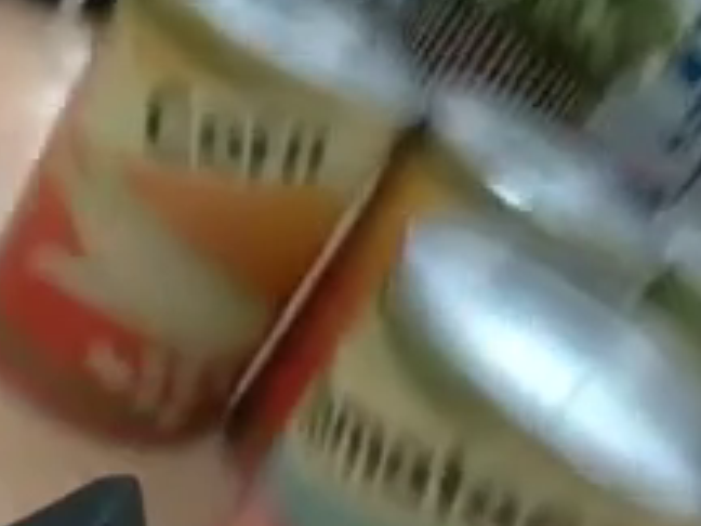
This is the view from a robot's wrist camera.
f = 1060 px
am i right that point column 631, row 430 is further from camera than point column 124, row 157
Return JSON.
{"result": false}
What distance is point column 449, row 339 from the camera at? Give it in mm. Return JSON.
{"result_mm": 149}
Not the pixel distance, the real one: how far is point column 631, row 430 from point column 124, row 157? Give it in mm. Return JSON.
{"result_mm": 112}
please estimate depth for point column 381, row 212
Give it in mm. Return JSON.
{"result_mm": 230}
